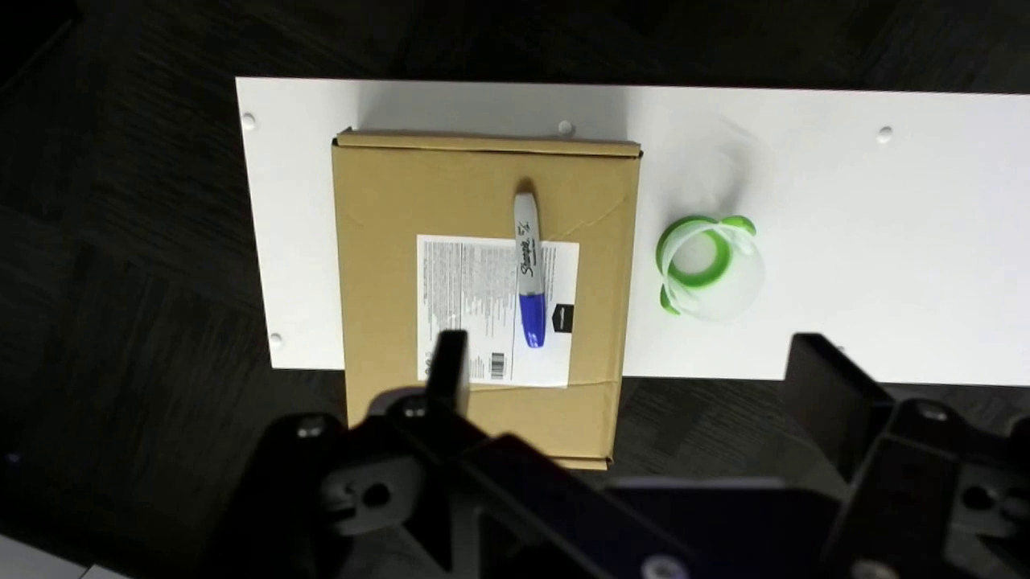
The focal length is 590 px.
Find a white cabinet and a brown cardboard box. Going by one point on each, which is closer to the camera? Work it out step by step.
White cabinet: at (869, 257), depth ≈ 59.7 cm
Brown cardboard box: at (603, 305), depth ≈ 52.0 cm
Compare the depths: 52.0 < 59.7
Answer: brown cardboard box
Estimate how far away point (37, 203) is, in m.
1.19
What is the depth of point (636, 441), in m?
1.38
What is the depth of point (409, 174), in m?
0.48
